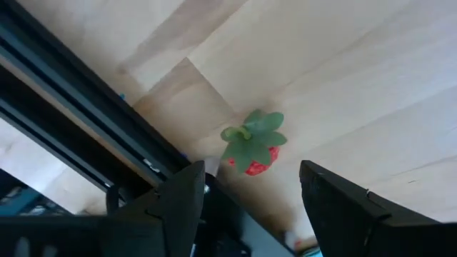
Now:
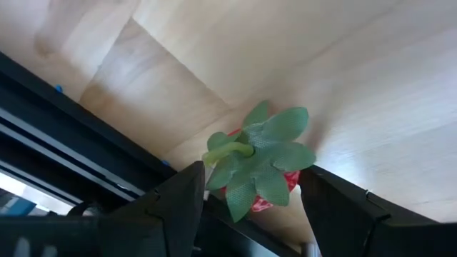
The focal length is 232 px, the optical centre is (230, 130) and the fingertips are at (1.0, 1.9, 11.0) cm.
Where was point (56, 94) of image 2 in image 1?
[119, 99]
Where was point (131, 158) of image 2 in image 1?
[160, 149]
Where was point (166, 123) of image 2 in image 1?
[190, 124]
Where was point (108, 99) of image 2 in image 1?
[155, 105]
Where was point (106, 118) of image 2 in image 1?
[148, 118]
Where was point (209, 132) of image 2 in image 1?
[218, 131]
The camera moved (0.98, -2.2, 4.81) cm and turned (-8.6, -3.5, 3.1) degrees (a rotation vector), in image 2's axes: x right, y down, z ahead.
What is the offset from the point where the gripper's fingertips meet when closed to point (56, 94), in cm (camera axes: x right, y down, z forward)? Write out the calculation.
Match in image 1: (119, 99)
Lens distortion: small
Corrected for the turn = (119, 99) rotated by (8.6, 3.5, -3.1) degrees = (131, 70)
Disparity in x = 131 - 56 = 75 px
Pixels from centre = 131 - 230 = -99 px
Depth = (focal length × move right - pixels from centre × move ahead) / disparity = (232 × 0.98 - (-99) × 4.81) / 75 = (227.36 - (-476.19)) / 75 = 703.55 / 75 = 9.4 cm
Right of the camera = (x - centre x) × depth / focal length = (56 - 230) × 9.4 / 232 = -7.1 cm
Down from the camera = (y - centre y) × depth / focal length = (94 - 130) × 9.4 / 232 = -1.5 cm
Offset = (right, down, depth) - fingertips = (-7.1, -1.5, 9.4) - (1.0, 1.9, 11.0) = (-8.1, -3.4, -1.6) cm
Would the fingertips close on that exact spot? no
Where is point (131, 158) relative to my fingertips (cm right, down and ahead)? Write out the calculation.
Match in image 1: (160, 149)
Lens distortion: small
Corrected for the turn = (160, 149) rotated by (8.6, 3.5, -3.1) degrees = (176, 117)
Disparity in x = 176 - 131 = 45 px
Pixels from centre = 176 - 230 = -54 px
Depth = (focal length × move right - pixels from centre × move ahead) / disparity = (232 × 0.98 - (-54) × 4.81) / 45 = (227.36 - (-259.74)) / 45 = 487.1 / 45 = 10.8 cm
Right of the camera = (x - centre x) × depth / focal length = (131 - 230) × 10.8 / 232 = -4.6 cm
Down from the camera = (y - centre y) × depth / focal length = (158 - 130) × 10.8 / 232 = 1.3 cm
Offset = (right, down, depth) - fingertips = (-4.6, 1.3, 10.8) - (1.0, 1.9, 11.0) = (-5.6, -0.6, -0.2) cm
Would the fingertips close on that exact spot? no
